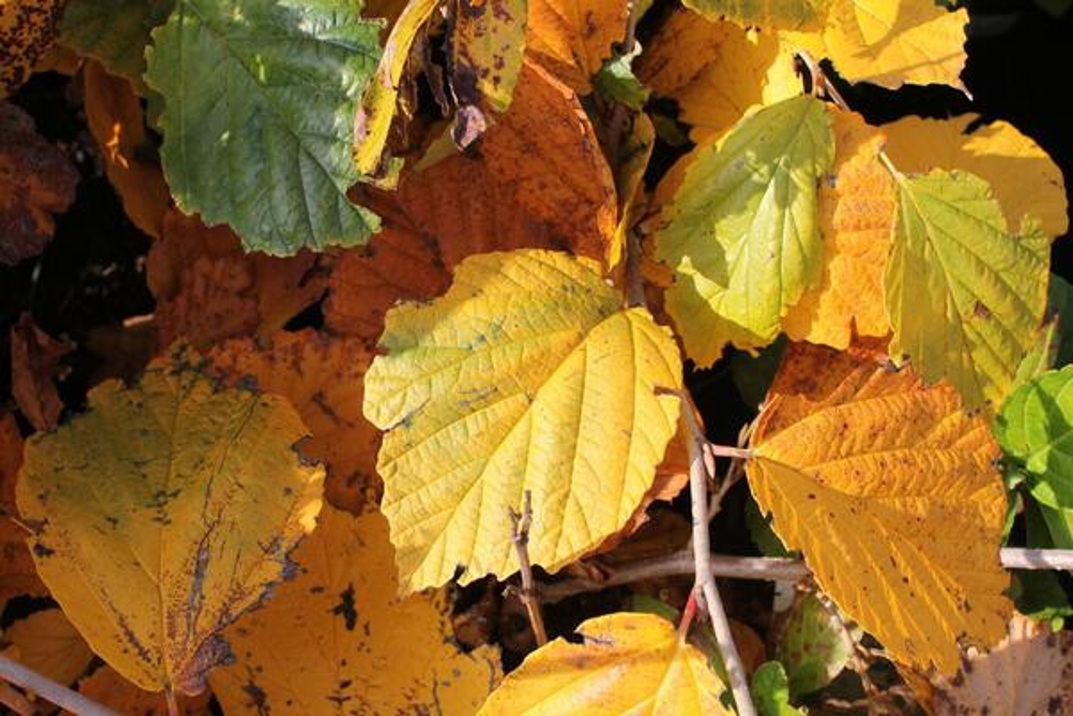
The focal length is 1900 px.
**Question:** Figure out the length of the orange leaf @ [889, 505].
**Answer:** 104 millimeters.

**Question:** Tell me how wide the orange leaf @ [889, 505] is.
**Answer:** 64 millimeters.

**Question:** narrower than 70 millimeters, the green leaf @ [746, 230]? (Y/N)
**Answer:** Y.

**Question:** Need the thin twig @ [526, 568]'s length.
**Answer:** 43 millimeters.

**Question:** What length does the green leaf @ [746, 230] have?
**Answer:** 83 millimeters.

